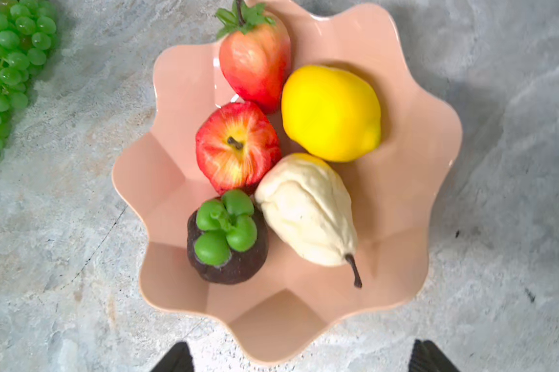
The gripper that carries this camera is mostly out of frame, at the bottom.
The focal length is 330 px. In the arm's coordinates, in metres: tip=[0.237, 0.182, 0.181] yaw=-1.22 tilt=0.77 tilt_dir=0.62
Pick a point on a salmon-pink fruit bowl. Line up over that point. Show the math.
Salmon-pink fruit bowl: at (285, 306)
Going straight down, the gripper lands at: (344, 307)
Offset right in the image ≈ -0.043 m
Offset up in the image ≈ -0.001 m
Image right, in the arm's axes = (cos(yaw), sin(yaw)) = (cos(-1.22), sin(-1.22)) = (0.344, -0.939)
Image up, in the arm's axes = (-sin(yaw), cos(yaw)) = (0.939, 0.344)
Move = offset right * image right + offset up * image up = -0.043 * (0.344, -0.939) + (-0.001) * (0.939, 0.344) = (-0.016, 0.040) m
Target = tip + move = (0.237, 0.182) + (-0.016, 0.040) = (0.221, 0.222) m
Length of the move = sqrt((-0.016)^2 + 0.040^2) = 0.043 m
Lined up before moving (within 0.02 m)? 0.043 >= 0.02, so no
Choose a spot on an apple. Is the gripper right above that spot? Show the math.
Apple: at (236, 137)
Going straight down, the gripper lands at: (344, 307)
Offset right in the image ≈ -0.070 m
Offset up in the image ≈ 0.108 m
Image right, in the arm's axes = (cos(yaw), sin(yaw)) = (cos(-1.22), sin(-1.22)) = (0.344, -0.939)
Image up, in the arm's axes = (-sin(yaw), cos(yaw)) = (0.939, 0.344)
Move = offset right * image right + offset up * image up = -0.070 * (0.344, -0.939) + 0.108 * (0.939, 0.344) = (0.077, 0.103) m
Target = tip + move = (0.237, 0.182) + (0.077, 0.103) = (0.314, 0.285) m
Length of the move = sqrt(0.077^2 + 0.103^2) = 0.129 m
Lined up (within 0.02 m)? 0.129 >= 0.02, so no
